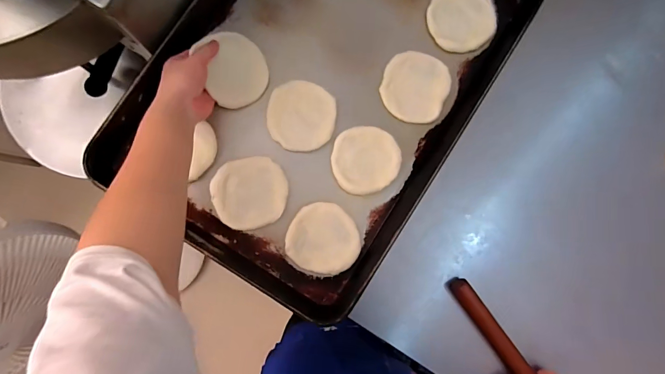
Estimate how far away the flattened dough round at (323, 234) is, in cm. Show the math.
Endpoints: (284, 238), (360, 238)
Physical span ≈ 10.8 cm
Span in pixels = 360 - 284 = 76 px
Focal length ≈ 370 px
Distance from the camera = focal length · physical span / span in pixels = 370 · 10.8 / 76 = 52.6 cm
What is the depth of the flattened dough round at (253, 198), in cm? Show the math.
Endpoints: (210, 193), (288, 193)
Physical span ≈ 11.1 cm
Span in pixels = 288 - 210 = 78 px
Distance from the camera = focal length · physical span / span in pixels = 370 · 11.1 / 78 = 52.7 cm
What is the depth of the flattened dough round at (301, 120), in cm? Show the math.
Endpoints: (301, 80), (301, 151)
Physical span ≈ 10.4 cm
Span in pixels = 151 - 80 = 71 px
Distance from the camera = focal length · physical span / span in pixels = 370 · 10.4 / 71 = 54.2 cm
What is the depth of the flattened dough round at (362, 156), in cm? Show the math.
Endpoints: (330, 159), (402, 159)
Physical span ≈ 10.5 cm
Span in pixels = 402 - 330 = 72 px
Distance from the camera = focal length · physical span / span in pixels = 370 · 10.5 / 72 = 54.0 cm
